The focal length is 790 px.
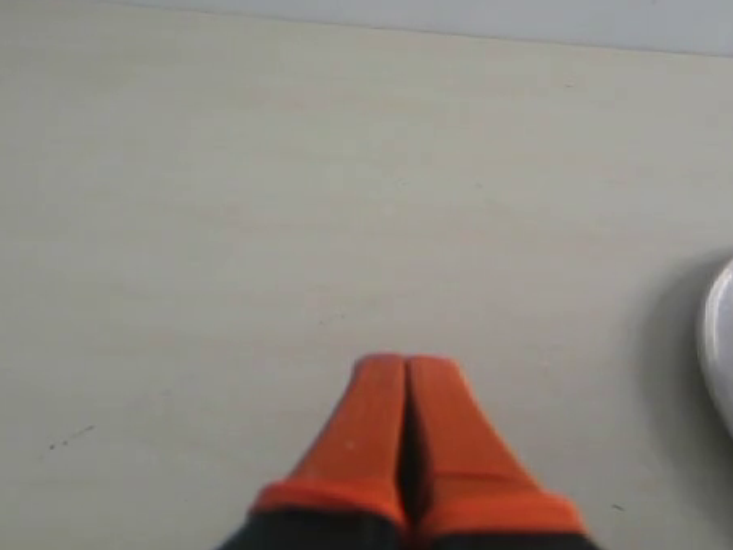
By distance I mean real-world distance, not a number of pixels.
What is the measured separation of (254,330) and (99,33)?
1.132ft

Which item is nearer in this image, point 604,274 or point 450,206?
point 604,274

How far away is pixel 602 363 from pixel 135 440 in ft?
0.675

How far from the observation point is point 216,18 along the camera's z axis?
0.642 meters

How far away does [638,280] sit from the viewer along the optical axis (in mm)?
416

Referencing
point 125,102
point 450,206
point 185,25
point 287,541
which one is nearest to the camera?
point 287,541

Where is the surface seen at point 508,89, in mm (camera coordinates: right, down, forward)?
(106, -138, 579)

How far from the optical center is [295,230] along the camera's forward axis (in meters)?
0.433

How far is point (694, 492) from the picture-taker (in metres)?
0.318

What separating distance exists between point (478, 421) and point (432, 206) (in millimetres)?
368

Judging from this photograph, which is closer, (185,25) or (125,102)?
(125,102)

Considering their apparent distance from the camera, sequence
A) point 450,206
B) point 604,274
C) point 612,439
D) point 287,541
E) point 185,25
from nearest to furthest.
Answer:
point 287,541 < point 612,439 < point 604,274 < point 450,206 < point 185,25

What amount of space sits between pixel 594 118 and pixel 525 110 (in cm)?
4.9

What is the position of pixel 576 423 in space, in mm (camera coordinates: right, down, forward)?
(89, 62, 342)

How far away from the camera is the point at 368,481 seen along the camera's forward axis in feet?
0.276

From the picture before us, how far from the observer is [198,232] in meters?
0.426

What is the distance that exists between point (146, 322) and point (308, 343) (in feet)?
0.244

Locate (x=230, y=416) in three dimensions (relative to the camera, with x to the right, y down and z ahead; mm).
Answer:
(-55, 57, 335)

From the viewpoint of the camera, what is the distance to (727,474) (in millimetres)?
326

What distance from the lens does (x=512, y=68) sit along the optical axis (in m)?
0.610

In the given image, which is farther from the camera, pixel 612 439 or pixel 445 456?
pixel 612 439

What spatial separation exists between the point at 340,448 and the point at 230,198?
374mm

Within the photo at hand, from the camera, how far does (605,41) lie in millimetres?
652
